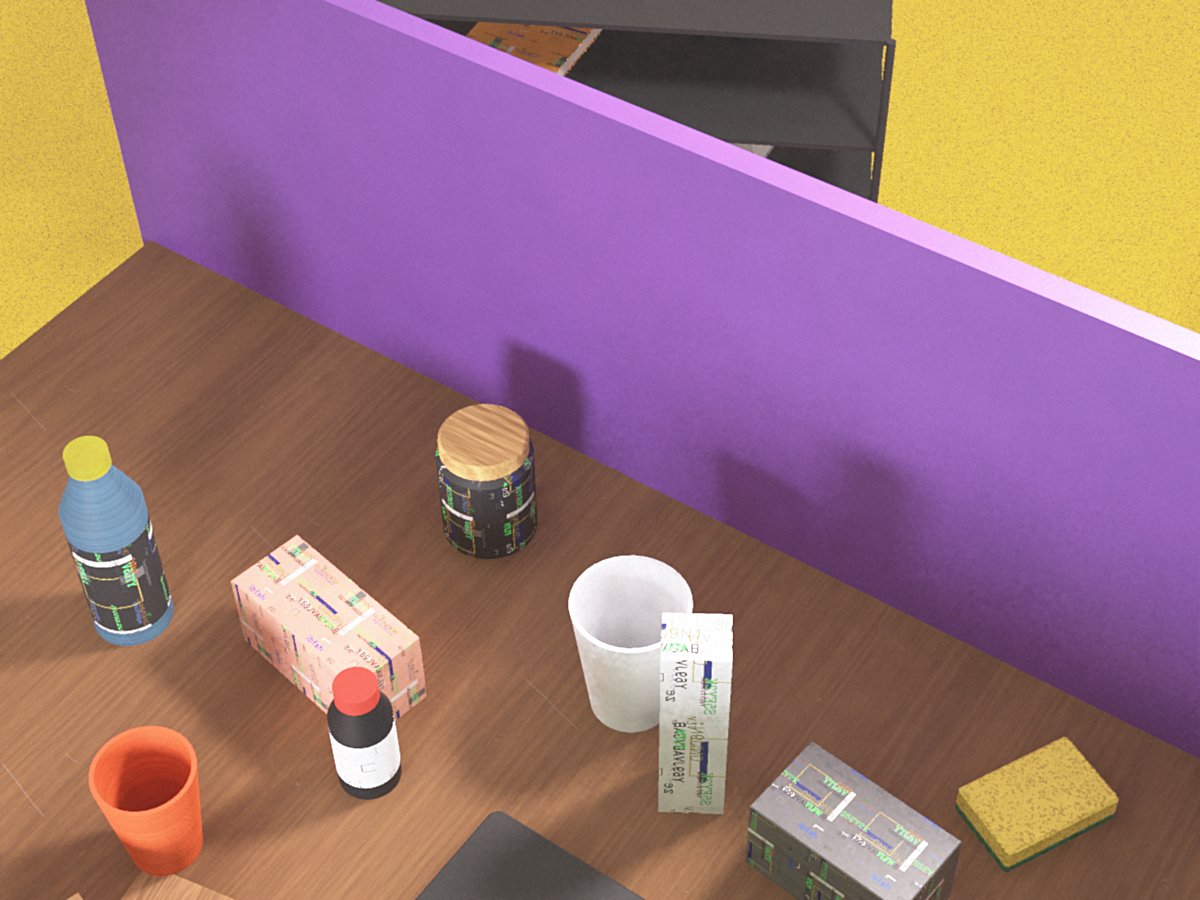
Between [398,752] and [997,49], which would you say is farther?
[997,49]

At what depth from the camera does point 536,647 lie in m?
1.440

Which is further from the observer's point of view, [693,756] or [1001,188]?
[1001,188]

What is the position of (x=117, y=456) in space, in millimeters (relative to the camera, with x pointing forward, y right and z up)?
(1575, -384, -5)

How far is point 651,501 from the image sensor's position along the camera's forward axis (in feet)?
5.035

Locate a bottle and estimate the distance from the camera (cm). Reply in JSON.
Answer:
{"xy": [363, 735], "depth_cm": 130.0}

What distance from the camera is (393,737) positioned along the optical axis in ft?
4.352

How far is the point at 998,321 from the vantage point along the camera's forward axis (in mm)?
1218

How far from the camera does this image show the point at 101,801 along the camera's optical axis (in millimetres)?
1249

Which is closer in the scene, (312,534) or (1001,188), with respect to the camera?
(312,534)

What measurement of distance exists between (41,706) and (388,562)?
0.272m

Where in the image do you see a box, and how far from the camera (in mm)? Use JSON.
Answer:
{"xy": [694, 711], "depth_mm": 1255}

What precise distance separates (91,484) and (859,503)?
534 millimetres

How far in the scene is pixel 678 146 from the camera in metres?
1.285

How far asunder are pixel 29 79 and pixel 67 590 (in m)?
1.950

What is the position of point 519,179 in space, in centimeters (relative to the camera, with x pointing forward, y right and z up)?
(140.1, -5.7, 19.2)

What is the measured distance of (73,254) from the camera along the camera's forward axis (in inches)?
115.15

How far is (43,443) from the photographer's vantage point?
62.44 inches

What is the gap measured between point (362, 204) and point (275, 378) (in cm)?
18.6
